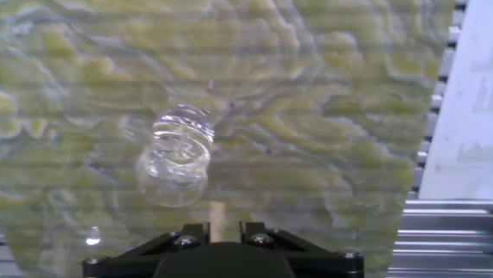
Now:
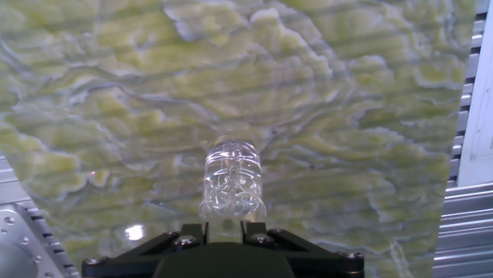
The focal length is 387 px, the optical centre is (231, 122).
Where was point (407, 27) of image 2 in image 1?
[383, 5]
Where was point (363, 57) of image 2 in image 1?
[334, 32]
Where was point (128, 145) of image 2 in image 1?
[71, 94]
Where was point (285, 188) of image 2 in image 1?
[236, 171]
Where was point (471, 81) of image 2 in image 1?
[444, 80]
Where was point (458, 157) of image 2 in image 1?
[422, 165]
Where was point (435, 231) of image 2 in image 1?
[389, 247]
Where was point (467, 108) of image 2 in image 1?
[437, 110]
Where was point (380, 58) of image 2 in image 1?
[352, 37]
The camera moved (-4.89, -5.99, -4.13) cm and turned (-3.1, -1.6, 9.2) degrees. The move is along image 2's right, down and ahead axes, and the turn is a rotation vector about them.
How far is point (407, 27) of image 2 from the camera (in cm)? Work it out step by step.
Same point in image 1: (383, 5)
Lens distortion: small
Without the rotation = (383, 5) rotated by (3.1, 1.6, -9.2) degrees = (376, -44)
Shift in y = -44 - 27 = -71 px
Pixels from centre = -44 - 122 = -166 px
Depth = (focal length × move down - pixels from centre × move ahead) / shift = (387 × (-5.99) - (-166) × (-4.13)) / (-71) = (-2318.13 - 685.58) / (-71) = -3003.71 / (-71) = 42.3 cm
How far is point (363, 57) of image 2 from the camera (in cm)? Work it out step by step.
Same point in image 1: (334, 32)
Lens distortion: small
Without the rotation = (334, 32) rotated by (3.1, 1.6, -9.2) degrees = (329, -8)
Shift in y = -8 - 57 = -65 px
Pixels from centre = -8 - 122 = -130 px
Depth = (focal length × move down - pixels from centre × move ahead) / shift = (387 × (-5.99) - (-130) × (-4.13)) / (-65) = (-2318.13 - 536.9) / (-65) = -2855.03 / (-65) = 43.9 cm
